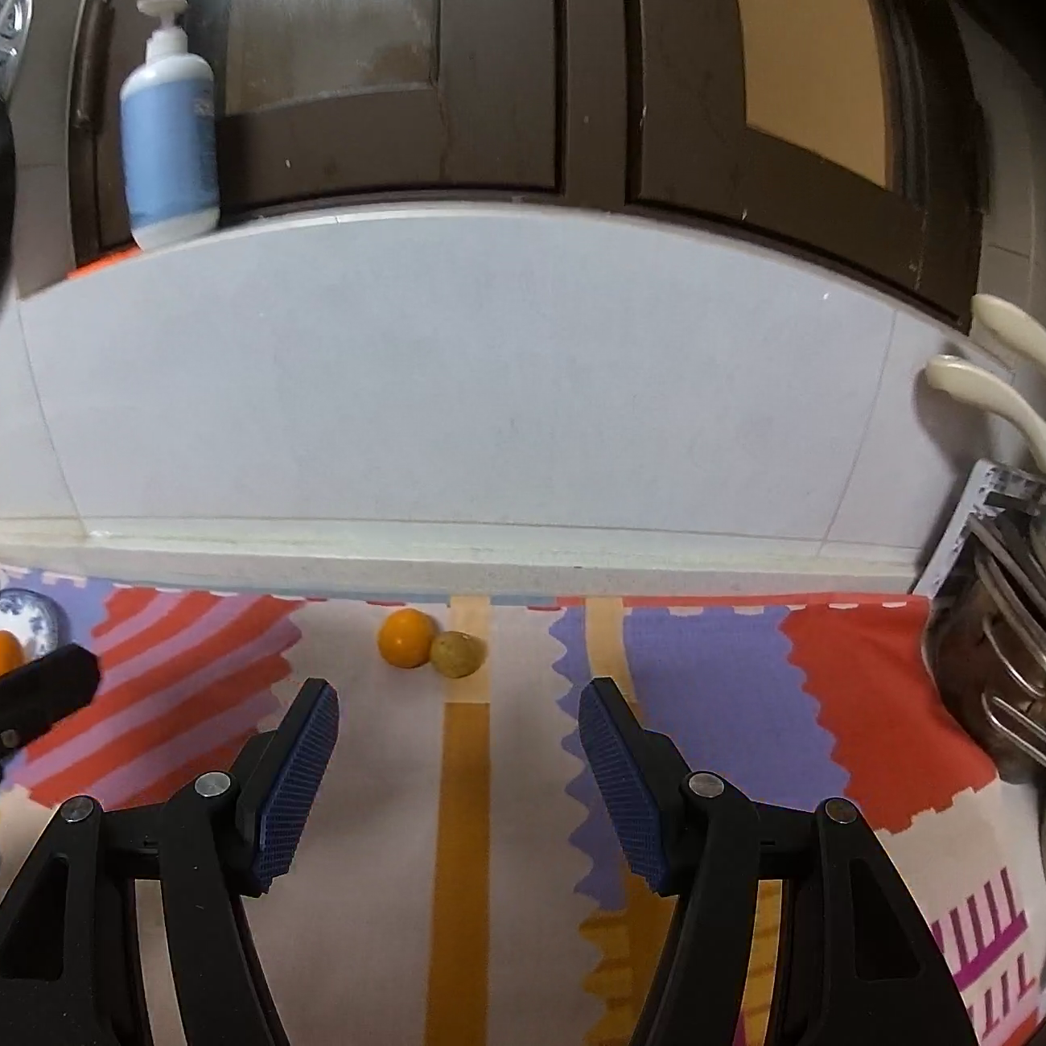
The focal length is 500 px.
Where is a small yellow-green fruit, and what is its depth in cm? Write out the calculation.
Location: (456, 654)
Edge pixels: (430, 647), (482, 664)
Size in pixels = sqrt((482 - 430)^2 + (664 - 647)^2) = 55 px
Real size: about 3.3 cm
Depth = focal length * real size / size in pixels = 500 * 3.3 / 55 = 30.0 cm
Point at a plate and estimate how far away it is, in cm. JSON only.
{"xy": [35, 616], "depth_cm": 29.7}
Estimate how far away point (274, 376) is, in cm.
25.5
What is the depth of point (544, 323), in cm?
23.3
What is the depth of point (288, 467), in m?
0.293
